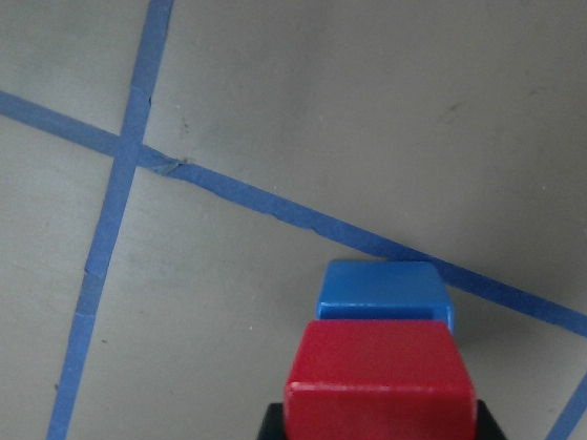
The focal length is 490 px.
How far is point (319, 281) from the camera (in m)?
0.225
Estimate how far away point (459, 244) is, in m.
0.217
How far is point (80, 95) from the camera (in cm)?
20.6
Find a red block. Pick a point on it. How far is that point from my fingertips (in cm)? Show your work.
Where the fingertips would meet: at (374, 427), depth: about 16.0 cm
Red block: at (381, 398), depth: about 13.6 cm
Forward = object depth - fingertip depth = 13.6 - 16.0 = -2.4 cm
Right of the fingertips: about 0.0 cm
Down from the fingertips: about -1.7 cm
Straight-line distance = sqrt(forward^2 + right^2 + down^2) = sqrt((-2.4)^2 + 0.0^2 + (-1.7)^2) = 2.9 cm
